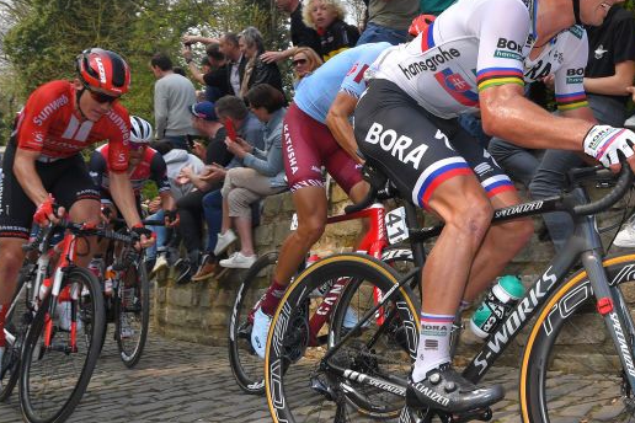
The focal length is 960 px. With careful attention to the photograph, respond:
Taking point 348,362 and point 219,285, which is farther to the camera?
point 219,285

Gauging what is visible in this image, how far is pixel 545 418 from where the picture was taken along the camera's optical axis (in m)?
3.26

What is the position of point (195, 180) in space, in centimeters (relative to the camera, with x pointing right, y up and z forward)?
(-114, 30, 932)

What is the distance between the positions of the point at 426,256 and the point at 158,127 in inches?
362

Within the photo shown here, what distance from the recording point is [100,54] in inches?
247

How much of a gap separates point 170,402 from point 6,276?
147cm

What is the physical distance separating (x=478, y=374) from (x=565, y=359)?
0.81m

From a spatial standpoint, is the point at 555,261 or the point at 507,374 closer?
the point at 555,261

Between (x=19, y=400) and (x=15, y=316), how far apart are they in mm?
562

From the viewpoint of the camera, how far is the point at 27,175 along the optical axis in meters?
6.41

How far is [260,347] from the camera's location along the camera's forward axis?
6129 millimetres

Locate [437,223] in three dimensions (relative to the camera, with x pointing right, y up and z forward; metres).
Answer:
(0.50, -0.05, 3.95)

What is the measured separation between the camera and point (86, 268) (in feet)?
20.5

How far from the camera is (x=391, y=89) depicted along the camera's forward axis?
4057 millimetres

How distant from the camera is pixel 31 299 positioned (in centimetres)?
631

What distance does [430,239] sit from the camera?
12.9ft

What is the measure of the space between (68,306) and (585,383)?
12.1ft

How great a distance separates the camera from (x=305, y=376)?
418 cm

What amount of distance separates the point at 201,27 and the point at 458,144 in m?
28.5

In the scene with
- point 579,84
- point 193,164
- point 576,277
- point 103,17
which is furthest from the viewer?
point 103,17

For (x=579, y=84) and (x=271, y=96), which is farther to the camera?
(x=271, y=96)

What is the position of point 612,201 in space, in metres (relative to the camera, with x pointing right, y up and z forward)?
(0.97, 0.03, 3.10)

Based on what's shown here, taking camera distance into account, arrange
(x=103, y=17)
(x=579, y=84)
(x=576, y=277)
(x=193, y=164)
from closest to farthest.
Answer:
(x=576, y=277), (x=579, y=84), (x=193, y=164), (x=103, y=17)
